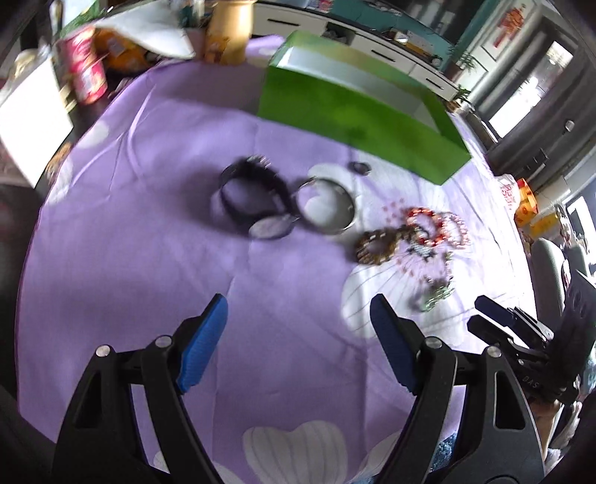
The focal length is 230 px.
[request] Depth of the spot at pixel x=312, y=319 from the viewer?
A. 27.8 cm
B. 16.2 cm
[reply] B
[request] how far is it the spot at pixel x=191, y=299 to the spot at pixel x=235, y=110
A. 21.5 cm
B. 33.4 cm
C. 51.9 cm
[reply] A
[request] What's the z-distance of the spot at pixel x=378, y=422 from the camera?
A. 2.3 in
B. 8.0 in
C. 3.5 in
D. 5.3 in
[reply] D
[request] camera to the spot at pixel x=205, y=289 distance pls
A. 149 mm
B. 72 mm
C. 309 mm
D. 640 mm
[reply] A
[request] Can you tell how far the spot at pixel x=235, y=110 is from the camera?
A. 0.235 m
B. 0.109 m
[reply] A
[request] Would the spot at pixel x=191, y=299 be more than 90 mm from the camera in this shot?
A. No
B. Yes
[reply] B
